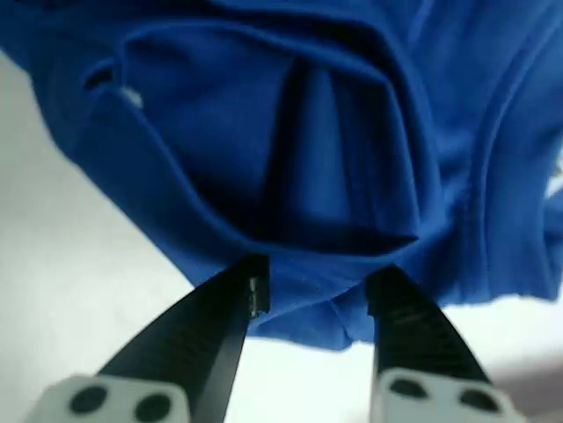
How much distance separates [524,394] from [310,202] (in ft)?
0.458

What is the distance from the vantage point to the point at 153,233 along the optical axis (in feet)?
0.441

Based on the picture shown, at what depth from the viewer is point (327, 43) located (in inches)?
4.13

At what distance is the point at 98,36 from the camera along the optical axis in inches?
4.29

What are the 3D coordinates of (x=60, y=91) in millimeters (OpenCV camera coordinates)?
(-62, -33, 114)

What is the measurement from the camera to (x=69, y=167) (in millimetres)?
139

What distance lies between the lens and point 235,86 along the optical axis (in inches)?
4.49

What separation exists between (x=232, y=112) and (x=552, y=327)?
5.81 inches

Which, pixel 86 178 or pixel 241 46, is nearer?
pixel 241 46

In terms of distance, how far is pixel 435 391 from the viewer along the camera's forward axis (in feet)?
0.239

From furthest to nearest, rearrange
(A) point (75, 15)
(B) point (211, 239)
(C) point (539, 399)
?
(C) point (539, 399)
(B) point (211, 239)
(A) point (75, 15)

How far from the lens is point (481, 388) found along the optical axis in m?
0.075

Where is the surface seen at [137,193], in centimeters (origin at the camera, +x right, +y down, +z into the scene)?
(-4.5, -0.4, 12.9)

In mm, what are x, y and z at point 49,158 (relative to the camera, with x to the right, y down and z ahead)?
(-78, -17, 138)

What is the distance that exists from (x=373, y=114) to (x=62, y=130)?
9.2cm

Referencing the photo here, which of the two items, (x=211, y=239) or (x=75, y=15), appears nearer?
(x=75, y=15)

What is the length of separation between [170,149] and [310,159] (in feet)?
0.141

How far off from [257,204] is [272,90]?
0.118 feet

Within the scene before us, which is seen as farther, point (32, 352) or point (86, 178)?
point (32, 352)

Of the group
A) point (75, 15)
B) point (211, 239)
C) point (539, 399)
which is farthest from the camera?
point (539, 399)

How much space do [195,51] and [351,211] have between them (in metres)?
0.065

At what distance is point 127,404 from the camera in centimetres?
6.9

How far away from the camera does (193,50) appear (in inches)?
4.37
